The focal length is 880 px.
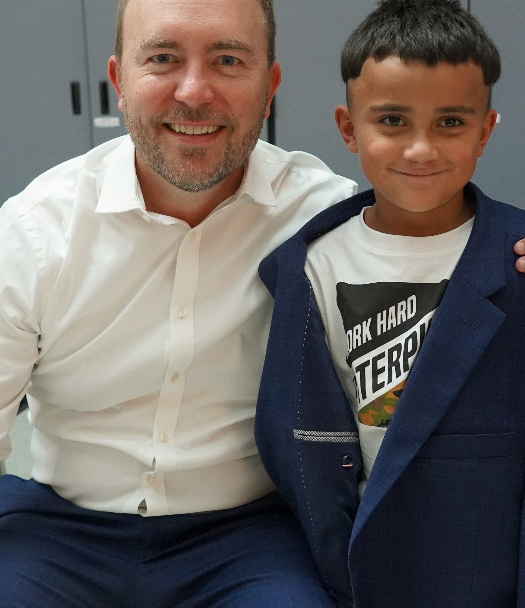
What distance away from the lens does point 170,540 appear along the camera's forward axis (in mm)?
1241

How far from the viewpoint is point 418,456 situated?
3.44 feet

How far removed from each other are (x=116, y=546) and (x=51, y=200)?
50 centimetres

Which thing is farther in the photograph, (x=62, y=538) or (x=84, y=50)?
(x=84, y=50)

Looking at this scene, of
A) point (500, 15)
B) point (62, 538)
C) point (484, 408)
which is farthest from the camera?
point (500, 15)

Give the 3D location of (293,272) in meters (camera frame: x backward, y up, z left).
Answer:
(-1.15, 0.04, -0.04)

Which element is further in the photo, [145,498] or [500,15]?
[500,15]

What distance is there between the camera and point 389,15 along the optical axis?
3.67ft

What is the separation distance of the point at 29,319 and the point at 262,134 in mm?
1863

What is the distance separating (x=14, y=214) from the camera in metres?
1.23

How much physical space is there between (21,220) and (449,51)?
2.02ft

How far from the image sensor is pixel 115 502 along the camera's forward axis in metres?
1.27

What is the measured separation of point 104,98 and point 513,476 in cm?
231

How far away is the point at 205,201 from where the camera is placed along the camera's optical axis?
1.29 m

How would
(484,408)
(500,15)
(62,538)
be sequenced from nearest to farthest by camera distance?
(484,408) < (62,538) < (500,15)

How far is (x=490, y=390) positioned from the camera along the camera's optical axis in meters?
1.05

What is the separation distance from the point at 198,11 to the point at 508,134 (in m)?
1.72

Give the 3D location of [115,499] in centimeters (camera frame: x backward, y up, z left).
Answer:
(-127, -28, 21)

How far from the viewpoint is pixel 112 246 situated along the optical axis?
1.24 meters

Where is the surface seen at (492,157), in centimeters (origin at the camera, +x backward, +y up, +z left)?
(-272, 45, -71)

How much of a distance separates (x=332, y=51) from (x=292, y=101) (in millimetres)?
199

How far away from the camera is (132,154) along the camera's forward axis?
51.4 inches

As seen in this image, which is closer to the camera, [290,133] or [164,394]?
[164,394]
